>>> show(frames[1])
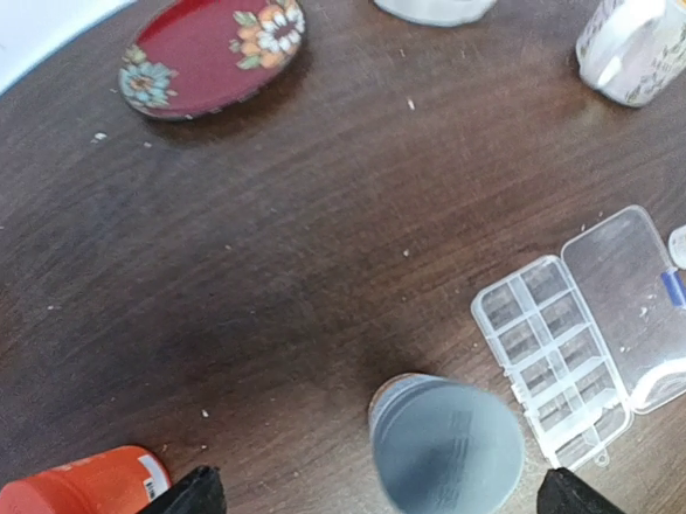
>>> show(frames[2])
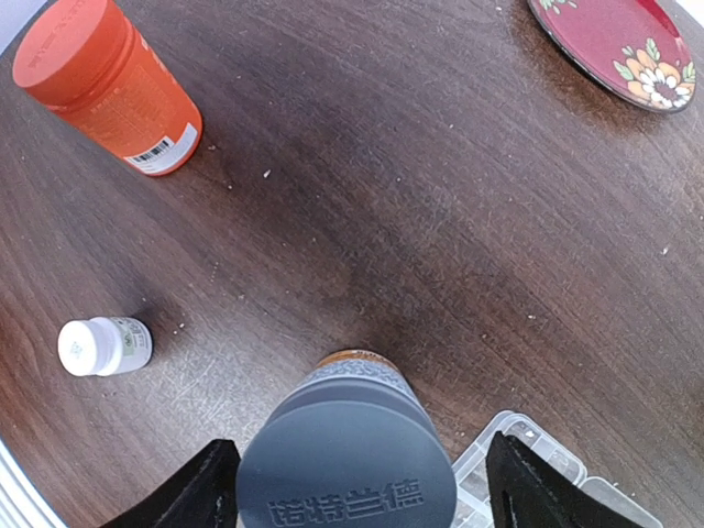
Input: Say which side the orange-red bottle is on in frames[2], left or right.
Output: Left.
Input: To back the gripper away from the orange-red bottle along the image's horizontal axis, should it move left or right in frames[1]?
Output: Right.
